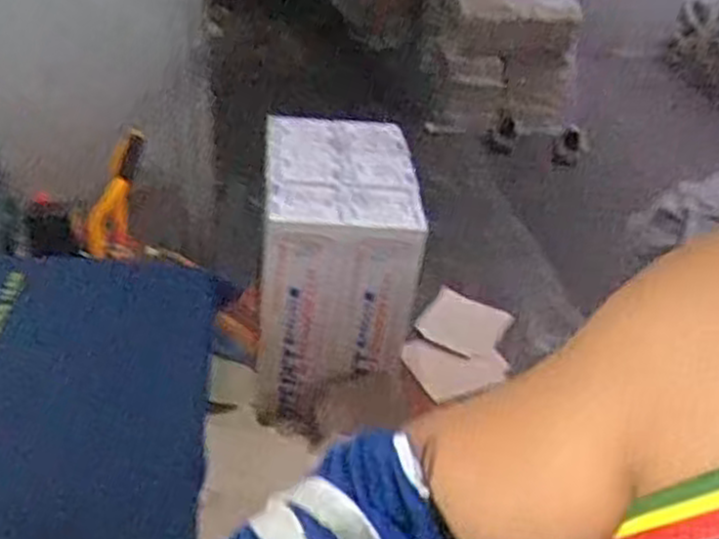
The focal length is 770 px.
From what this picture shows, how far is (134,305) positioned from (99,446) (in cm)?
18.9

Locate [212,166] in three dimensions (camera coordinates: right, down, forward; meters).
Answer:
(-0.462, -0.324, 2.408)

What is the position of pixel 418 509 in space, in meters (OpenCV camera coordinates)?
(0.026, 0.106, 0.345)

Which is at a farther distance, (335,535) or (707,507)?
(335,535)

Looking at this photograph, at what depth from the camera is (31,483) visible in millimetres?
658

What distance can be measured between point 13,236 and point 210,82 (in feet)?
3.266

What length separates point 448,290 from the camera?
2.563m

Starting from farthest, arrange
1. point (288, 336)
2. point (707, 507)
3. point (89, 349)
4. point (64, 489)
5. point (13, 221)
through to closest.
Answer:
point (288, 336)
point (13, 221)
point (89, 349)
point (64, 489)
point (707, 507)

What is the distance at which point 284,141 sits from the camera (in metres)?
1.855

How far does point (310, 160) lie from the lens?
5.812 feet

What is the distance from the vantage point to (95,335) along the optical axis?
798 mm

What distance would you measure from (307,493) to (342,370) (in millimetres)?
1420

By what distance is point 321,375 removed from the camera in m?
1.772

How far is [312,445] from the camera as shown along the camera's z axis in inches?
71.25

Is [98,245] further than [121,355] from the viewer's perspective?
Yes

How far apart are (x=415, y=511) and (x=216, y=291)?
61.3 cm

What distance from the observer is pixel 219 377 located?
1866 mm

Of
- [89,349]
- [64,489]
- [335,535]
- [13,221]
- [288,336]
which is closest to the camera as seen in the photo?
[335,535]

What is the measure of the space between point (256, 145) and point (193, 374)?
169.1cm

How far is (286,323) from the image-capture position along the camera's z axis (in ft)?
5.570

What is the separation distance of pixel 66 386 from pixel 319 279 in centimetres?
91.4

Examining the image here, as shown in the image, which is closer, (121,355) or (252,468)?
(121,355)

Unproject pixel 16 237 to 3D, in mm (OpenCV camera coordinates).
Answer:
(-603, -56, 1329)
